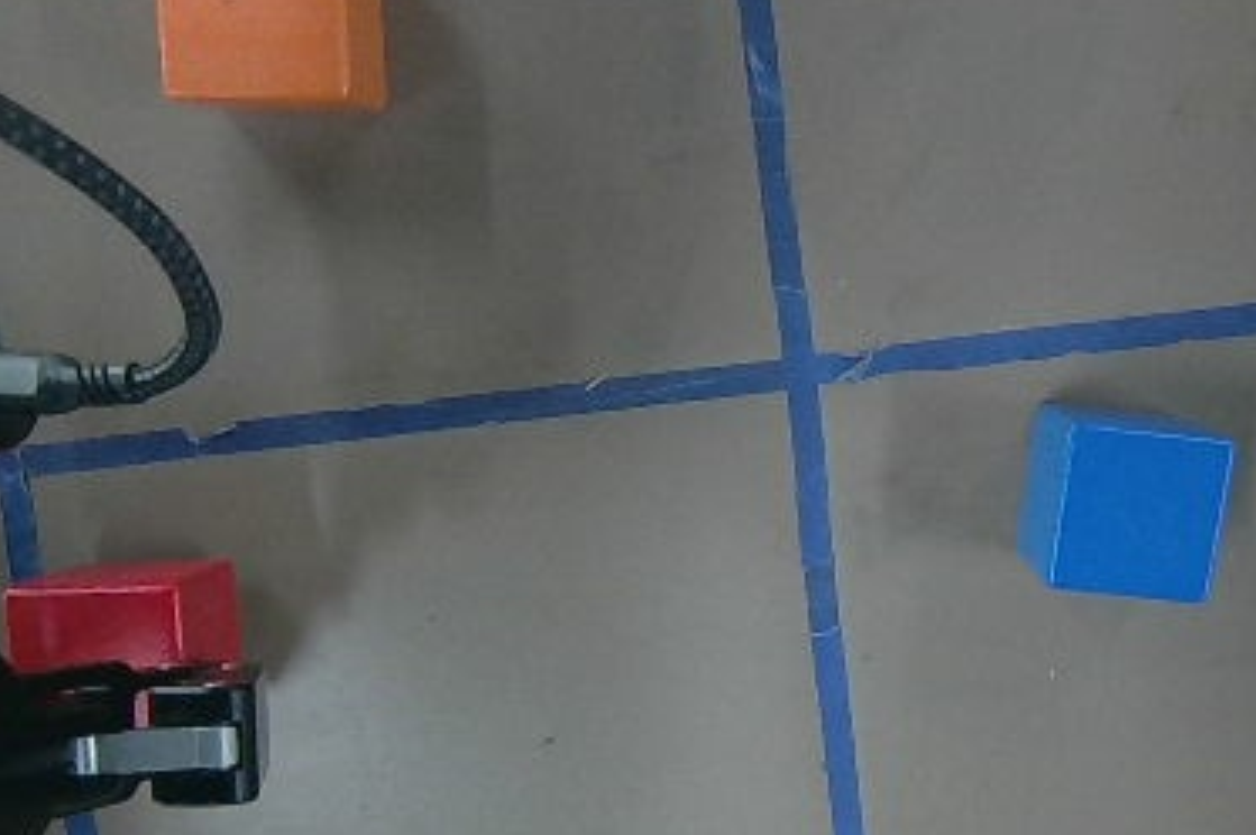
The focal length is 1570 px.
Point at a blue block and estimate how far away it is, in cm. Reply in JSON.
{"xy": [1126, 493], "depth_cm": 45.6}
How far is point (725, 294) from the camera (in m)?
0.487
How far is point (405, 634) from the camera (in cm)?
50.4
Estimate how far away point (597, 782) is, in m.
0.517
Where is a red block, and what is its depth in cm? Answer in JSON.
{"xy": [146, 614], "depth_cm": 44.5}
